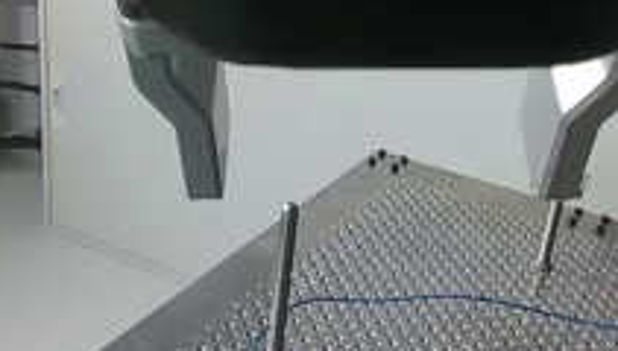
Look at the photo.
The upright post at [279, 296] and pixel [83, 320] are 52 in apart.
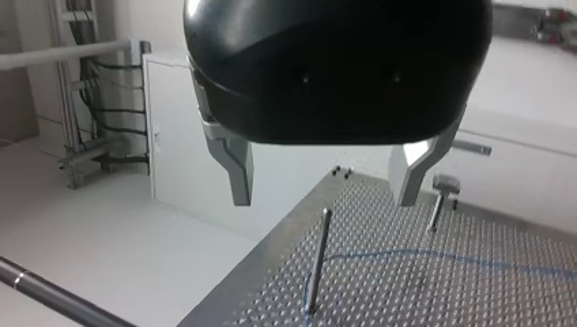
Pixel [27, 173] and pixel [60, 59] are 30 in apart.
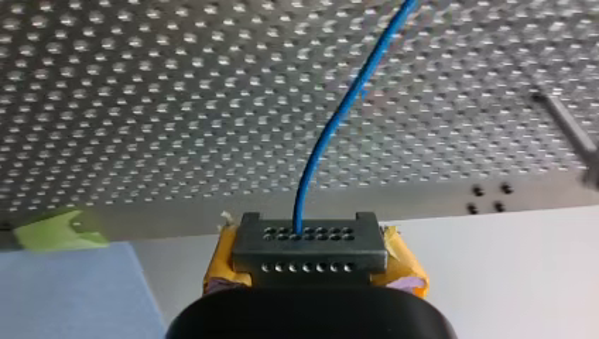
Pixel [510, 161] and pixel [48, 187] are 18 in apart.
